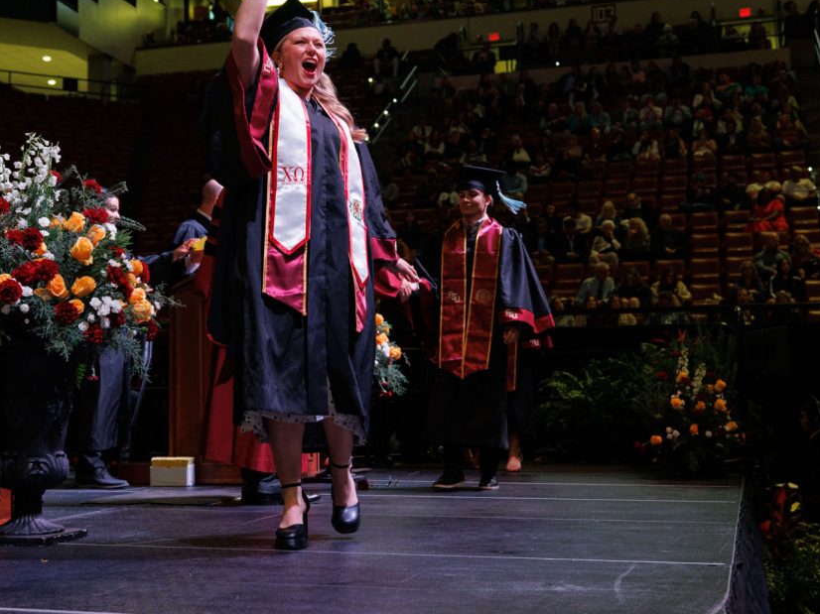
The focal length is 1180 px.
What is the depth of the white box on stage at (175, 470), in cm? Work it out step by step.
Endpoints: (149, 472), (195, 472)
Actual size ≈ 25.4 cm
Size in the image = 195 - 149 = 46 px
Distance = focal length * actual size / size in the image = 1180 * 25.4 / 46 = 651.6 cm
